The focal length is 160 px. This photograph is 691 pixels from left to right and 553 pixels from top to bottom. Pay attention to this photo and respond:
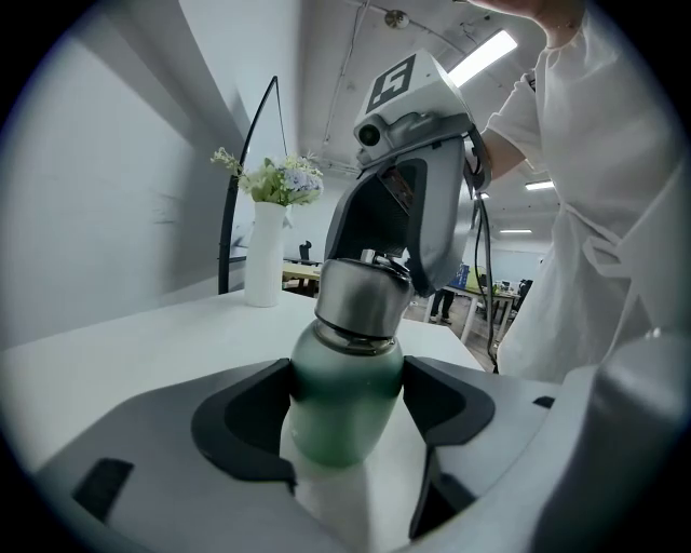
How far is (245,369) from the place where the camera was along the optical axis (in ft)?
0.233

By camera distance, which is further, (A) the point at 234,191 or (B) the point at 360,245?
(A) the point at 234,191

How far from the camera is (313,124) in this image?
232.9 cm

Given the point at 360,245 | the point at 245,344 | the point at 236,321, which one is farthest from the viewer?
the point at 236,321

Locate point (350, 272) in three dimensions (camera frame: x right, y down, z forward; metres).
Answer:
(0.002, -0.001, 0.083)

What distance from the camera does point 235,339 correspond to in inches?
8.43

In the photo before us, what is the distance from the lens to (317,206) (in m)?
4.351

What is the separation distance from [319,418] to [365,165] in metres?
0.206

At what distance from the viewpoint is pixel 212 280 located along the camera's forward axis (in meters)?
0.912

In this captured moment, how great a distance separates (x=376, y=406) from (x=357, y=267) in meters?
0.085

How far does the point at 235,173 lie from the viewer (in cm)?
30.8

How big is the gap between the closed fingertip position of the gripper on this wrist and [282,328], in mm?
221

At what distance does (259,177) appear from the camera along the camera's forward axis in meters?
0.308

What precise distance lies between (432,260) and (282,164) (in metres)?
0.363

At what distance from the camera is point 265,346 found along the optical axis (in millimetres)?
219

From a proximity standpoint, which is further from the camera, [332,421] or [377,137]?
[377,137]

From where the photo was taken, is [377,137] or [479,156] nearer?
[479,156]

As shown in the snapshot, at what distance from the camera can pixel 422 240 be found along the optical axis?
0.071 meters

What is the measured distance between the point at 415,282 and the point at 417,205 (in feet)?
0.134

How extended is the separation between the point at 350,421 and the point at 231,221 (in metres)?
0.681

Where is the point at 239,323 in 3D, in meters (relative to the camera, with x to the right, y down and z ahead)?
(-0.200, 0.090, 0.264)

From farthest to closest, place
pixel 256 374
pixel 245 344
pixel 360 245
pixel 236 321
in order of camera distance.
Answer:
1. pixel 236 321
2. pixel 245 344
3. pixel 360 245
4. pixel 256 374

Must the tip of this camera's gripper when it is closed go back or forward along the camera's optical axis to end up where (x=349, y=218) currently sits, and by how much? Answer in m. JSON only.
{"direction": "forward", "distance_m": 0.022}

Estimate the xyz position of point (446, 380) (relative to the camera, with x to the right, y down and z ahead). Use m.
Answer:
(0.050, 0.053, 0.065)

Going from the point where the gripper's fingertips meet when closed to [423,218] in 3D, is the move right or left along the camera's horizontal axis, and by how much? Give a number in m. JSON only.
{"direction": "right", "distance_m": 0.030}

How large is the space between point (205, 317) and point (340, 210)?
31.8 cm

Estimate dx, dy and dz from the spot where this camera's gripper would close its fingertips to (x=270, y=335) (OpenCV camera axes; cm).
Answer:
(-13.7, 4.8, 14.1)
